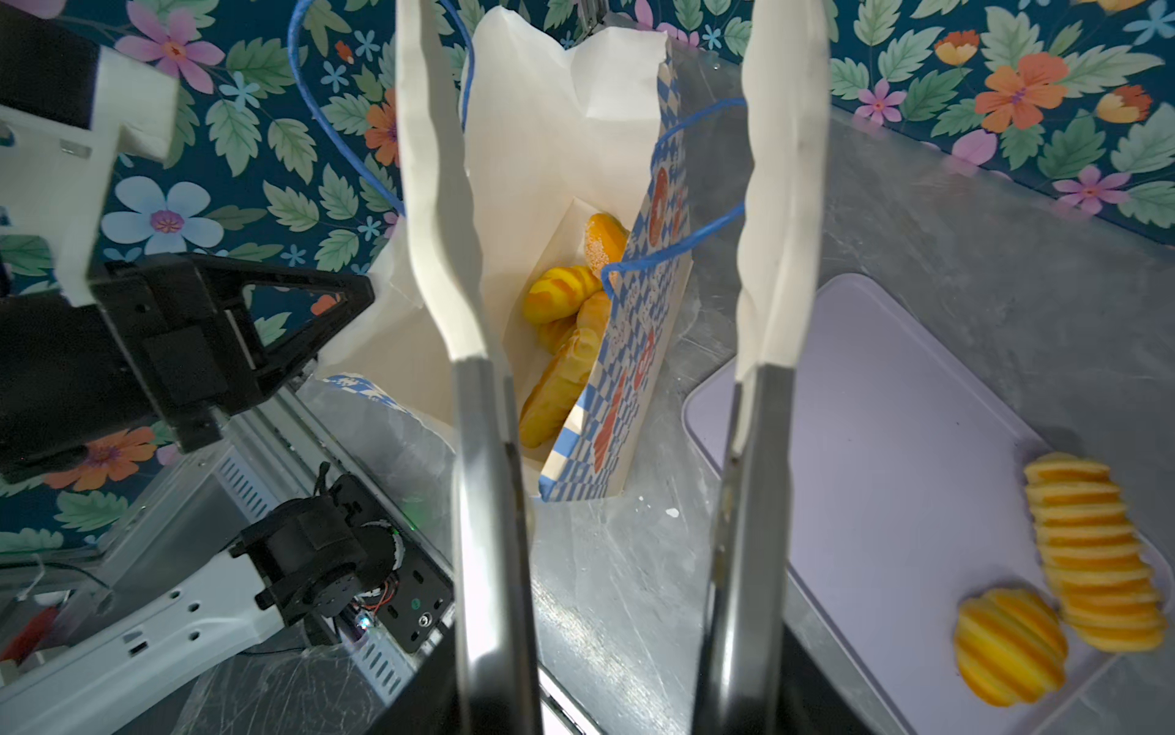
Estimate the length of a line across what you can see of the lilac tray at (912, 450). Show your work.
Real span ≈ 27.4 cm
Edge pixels: (807, 598), (1034, 432)
Span in the image = √((1034 - 807)² + (598 - 432)²) = 281 px
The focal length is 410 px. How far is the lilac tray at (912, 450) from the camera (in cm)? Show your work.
Depth = focal length × real span / span in the image = 410 × 27.4 / 281 = 40.0 cm
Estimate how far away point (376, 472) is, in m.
0.501
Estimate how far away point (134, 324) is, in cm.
15.1
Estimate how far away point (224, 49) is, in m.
0.395
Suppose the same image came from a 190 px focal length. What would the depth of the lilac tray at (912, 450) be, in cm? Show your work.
Depth = focal length × real span / span in the image = 190 × 27.4 / 281 = 18.5 cm
